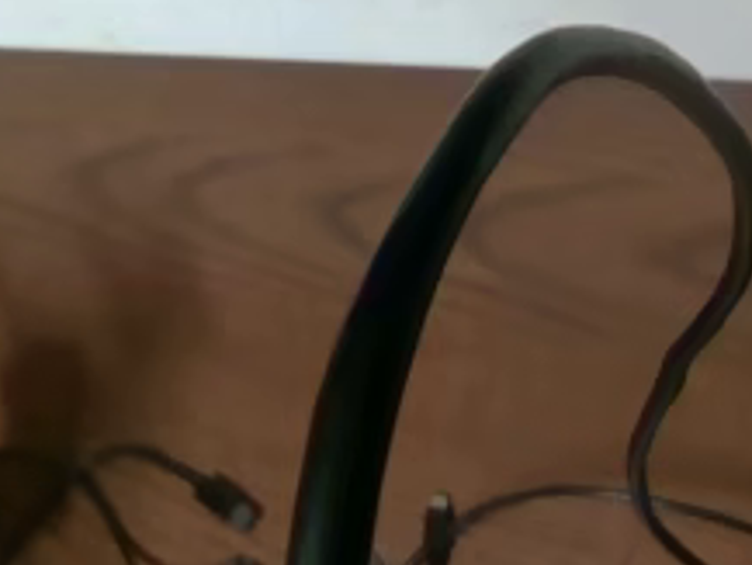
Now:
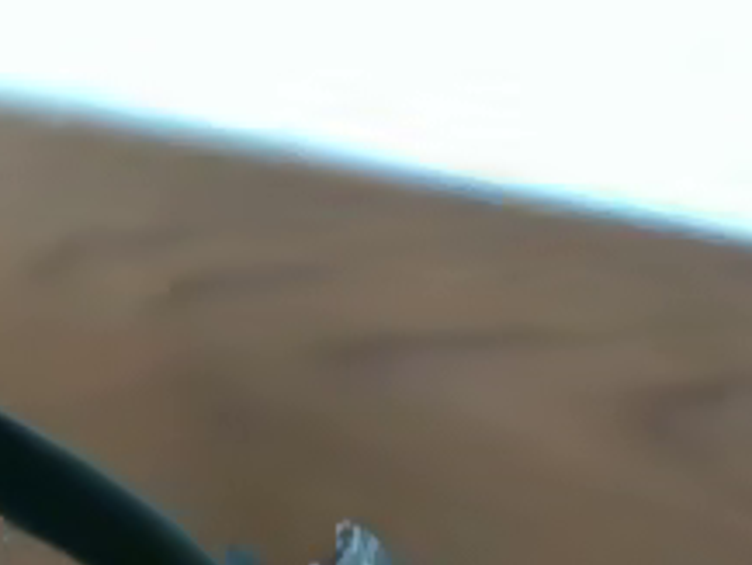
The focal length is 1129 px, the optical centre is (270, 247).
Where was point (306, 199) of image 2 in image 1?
[625, 86]
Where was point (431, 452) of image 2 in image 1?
out of view
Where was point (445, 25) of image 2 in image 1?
out of view
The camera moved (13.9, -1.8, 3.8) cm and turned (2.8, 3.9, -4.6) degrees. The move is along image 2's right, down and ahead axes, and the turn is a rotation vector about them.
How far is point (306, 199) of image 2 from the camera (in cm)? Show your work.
Match in image 1: (625, 86)
Lens distortion: small
With the camera's turn undone = (625, 86) rotated by (-2.8, -3.9, 4.6) degrees = (550, 170)
Disparity in x = 550 − 306 = 244 px
Pixels from centre = 550 − 270 = 280 px
Depth = (focal length × move right − pixels from centre × move ahead) / disparity = (1129 × 13.9 − 280 × 3.8) / 244 = (15693.1 − 1064) / 244 = 14629.1 / 244 = 60.0 cm
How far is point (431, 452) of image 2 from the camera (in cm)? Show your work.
Match in image 1: out of view, so can't triangulate
Depth by eye ≈ 49.3 cm
